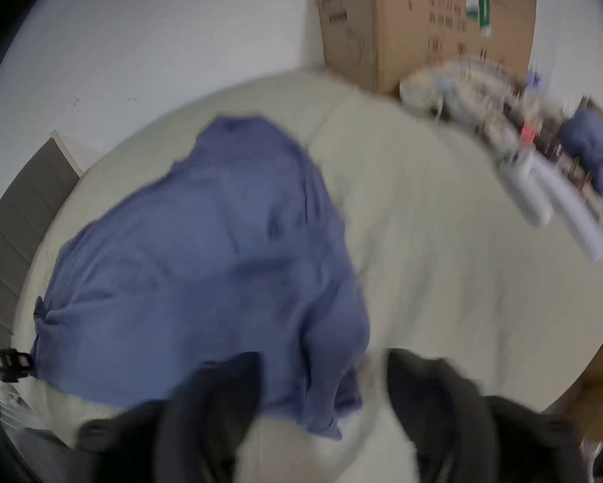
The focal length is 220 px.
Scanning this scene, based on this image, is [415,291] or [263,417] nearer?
[263,417]

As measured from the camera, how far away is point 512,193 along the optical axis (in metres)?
0.20

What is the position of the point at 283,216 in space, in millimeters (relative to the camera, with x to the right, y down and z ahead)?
(-18, -24, 213)

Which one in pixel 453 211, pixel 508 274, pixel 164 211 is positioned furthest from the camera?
pixel 164 211

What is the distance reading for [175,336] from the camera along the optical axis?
0.538ft

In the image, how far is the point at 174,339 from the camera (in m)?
0.16

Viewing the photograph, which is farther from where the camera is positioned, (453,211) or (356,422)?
(453,211)

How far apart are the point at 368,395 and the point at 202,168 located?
326mm

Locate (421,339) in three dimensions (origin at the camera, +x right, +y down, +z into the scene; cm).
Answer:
(8.9, 7.3, 13.6)

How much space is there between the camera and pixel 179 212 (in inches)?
9.86

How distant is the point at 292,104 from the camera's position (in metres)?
0.42

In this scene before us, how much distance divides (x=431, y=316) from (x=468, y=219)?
0.403ft

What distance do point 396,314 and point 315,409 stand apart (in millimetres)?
91

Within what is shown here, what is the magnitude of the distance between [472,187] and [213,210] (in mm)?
314

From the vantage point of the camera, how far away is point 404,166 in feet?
0.81

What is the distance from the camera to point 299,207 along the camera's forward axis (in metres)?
0.22

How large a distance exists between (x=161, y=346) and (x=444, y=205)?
1.042 feet

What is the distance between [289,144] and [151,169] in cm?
30.3

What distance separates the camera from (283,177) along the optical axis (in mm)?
244

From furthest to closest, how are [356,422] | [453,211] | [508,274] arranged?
[453,211] > [508,274] > [356,422]

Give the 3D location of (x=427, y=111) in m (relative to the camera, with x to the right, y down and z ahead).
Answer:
(0.226, -0.252, 0.320)

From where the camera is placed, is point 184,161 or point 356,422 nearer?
point 356,422

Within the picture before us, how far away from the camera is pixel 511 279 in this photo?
14.2cm
